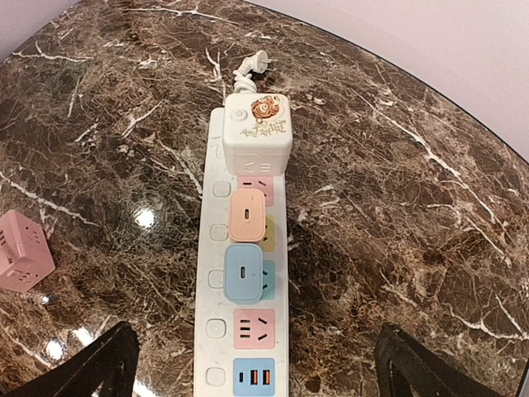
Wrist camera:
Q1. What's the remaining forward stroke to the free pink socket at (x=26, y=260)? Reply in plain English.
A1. The remaining forward travel before the fingers are even with the free pink socket at (x=26, y=260) is 9.7 centimeters.

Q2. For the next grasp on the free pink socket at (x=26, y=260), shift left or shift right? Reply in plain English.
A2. Relative to the end effector, the free pink socket at (x=26, y=260) falls on the left.

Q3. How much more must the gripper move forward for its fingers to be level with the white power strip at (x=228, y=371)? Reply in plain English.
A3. In the gripper's forward direction, the gap from the tips to the white power strip at (x=228, y=371) measures 5.9 centimeters.

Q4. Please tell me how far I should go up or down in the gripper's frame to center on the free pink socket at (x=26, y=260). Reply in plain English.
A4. The TCP, moving up or down in the gripper frame to center on the free pink socket at (x=26, y=260), needs to go 5.4 centimeters down.

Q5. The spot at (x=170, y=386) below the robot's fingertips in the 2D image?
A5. Yes.

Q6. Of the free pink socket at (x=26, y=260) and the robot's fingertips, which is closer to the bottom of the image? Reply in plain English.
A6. The robot's fingertips are closer to the bottom edge than the free pink socket at (x=26, y=260).

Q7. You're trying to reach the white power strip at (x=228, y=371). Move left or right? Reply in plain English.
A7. Horizontally, the white power strip at (x=228, y=371) is offset from the gripper to the left.

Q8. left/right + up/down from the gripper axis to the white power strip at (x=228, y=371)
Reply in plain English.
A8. The sideways and vertical offset from the gripper's axis to the white power strip at (x=228, y=371) is 2.4 centimeters to the left and 12.5 centimeters down.

